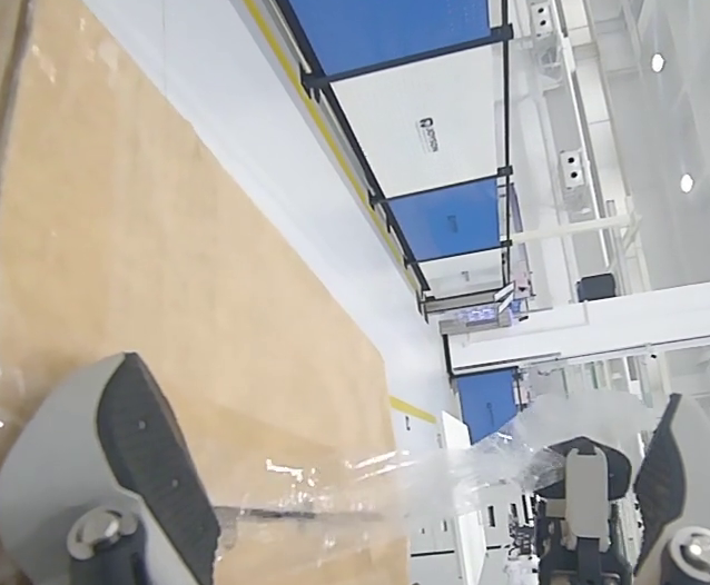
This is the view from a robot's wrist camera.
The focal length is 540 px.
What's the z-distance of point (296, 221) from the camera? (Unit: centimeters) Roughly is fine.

274 centimeters

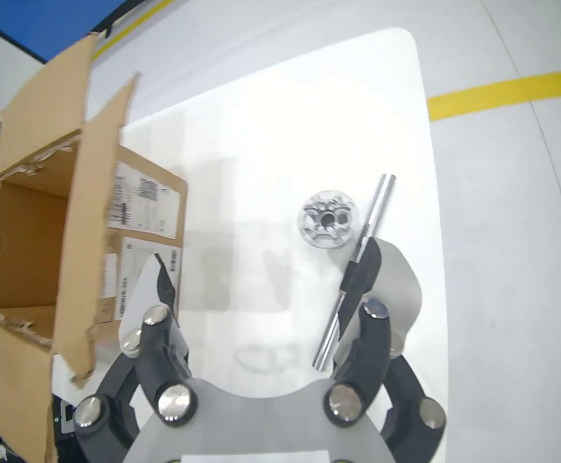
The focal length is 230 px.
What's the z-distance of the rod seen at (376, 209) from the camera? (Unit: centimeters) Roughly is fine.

26 centimeters

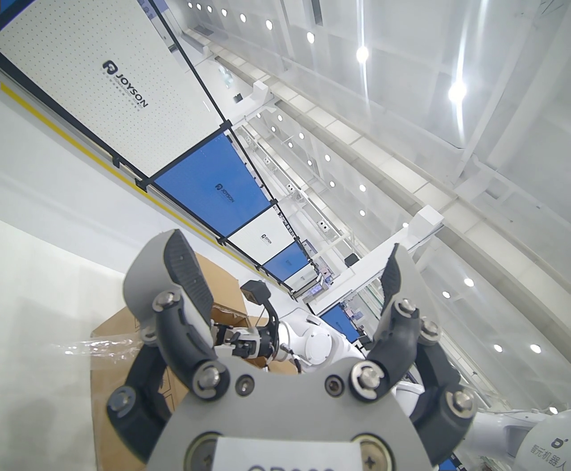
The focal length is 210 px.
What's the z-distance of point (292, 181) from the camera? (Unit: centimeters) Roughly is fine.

1080 centimeters

